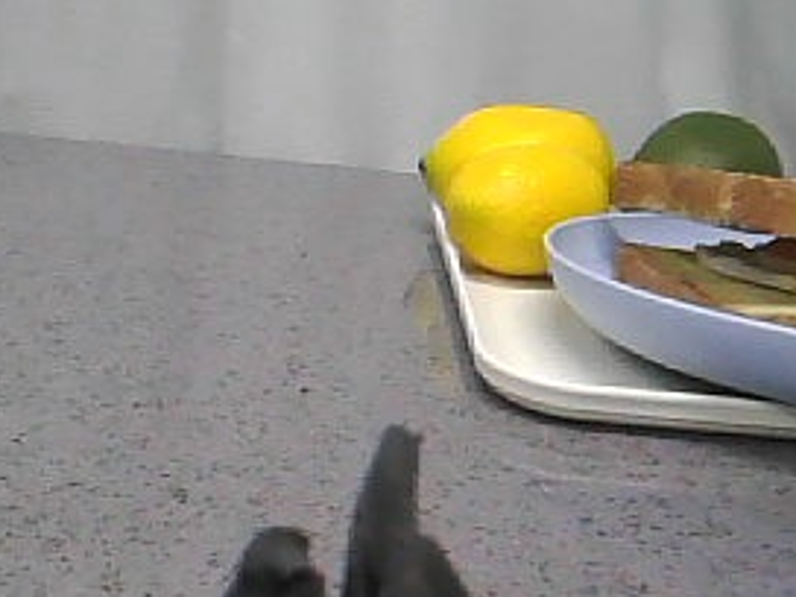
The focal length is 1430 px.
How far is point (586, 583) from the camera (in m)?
0.36
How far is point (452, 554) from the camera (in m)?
0.37
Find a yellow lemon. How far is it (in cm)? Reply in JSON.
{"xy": [490, 127], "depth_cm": 64.3}
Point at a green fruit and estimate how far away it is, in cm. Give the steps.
Position in the image: (697, 139)
Edge pixels: (653, 133), (772, 147)
Size in pixels = √((772 - 653)² + (147 - 133)²) = 120 px
Real size ≈ 5.3 cm
Distance from the camera = focal length × real size / size in pixels = 1430 × 5.3 / 120 = 63.2 cm
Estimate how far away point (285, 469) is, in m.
0.40
